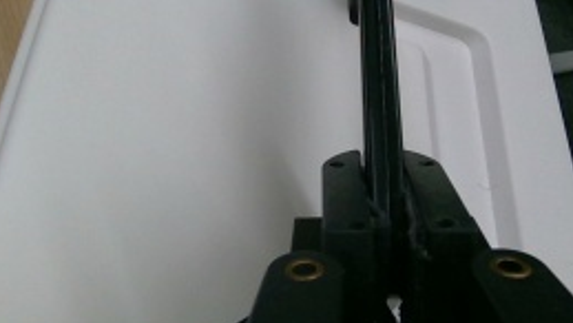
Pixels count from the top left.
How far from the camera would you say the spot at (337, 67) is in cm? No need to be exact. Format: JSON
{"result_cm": 24}
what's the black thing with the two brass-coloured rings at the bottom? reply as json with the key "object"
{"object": "gripper"}
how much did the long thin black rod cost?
i can't tell its price from the photo.
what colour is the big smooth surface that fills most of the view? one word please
white
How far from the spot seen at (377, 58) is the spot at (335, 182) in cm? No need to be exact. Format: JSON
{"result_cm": 3}
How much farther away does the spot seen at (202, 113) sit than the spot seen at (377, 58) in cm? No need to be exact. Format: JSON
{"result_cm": 10}
